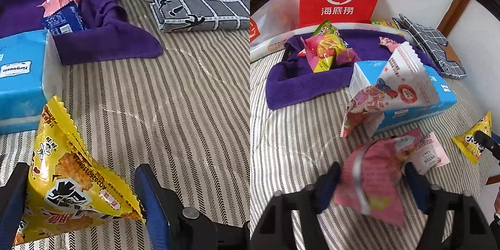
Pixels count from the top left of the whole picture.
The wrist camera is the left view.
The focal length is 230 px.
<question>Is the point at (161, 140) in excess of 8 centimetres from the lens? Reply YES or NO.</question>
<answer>YES.</answer>
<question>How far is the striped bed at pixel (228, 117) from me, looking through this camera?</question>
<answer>Roughly 20.1 centimetres.</answer>
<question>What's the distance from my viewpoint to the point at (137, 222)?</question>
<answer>The point at (137, 222) sits about 15.4 centimetres away.</answer>
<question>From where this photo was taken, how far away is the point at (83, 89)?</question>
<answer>Somewhere near 22.5 centimetres.</answer>
